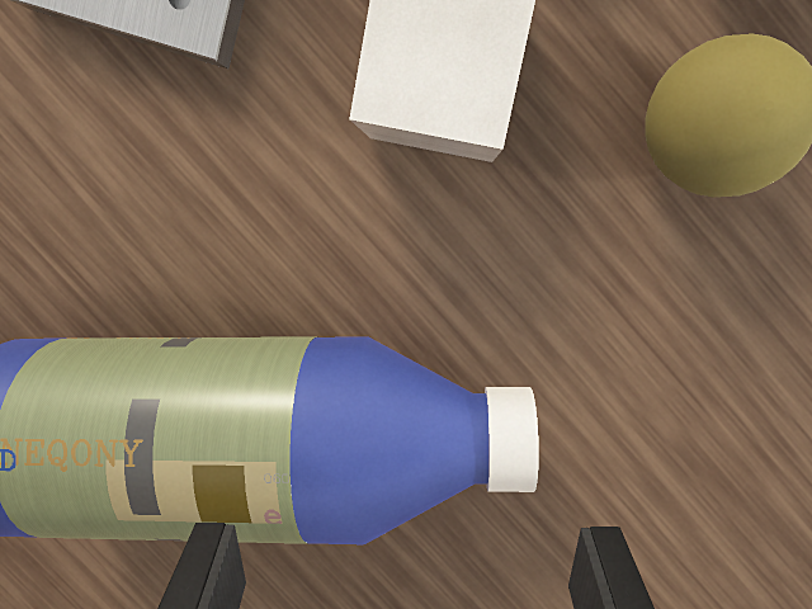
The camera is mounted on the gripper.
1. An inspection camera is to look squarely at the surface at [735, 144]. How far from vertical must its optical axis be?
30°
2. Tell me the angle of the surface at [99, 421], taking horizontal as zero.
29°
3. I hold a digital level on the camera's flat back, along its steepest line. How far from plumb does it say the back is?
80°
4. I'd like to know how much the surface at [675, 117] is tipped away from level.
60°
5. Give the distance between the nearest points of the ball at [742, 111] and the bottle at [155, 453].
71 mm
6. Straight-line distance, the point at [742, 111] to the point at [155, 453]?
169 mm
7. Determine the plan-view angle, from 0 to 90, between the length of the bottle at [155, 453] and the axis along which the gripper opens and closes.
2°
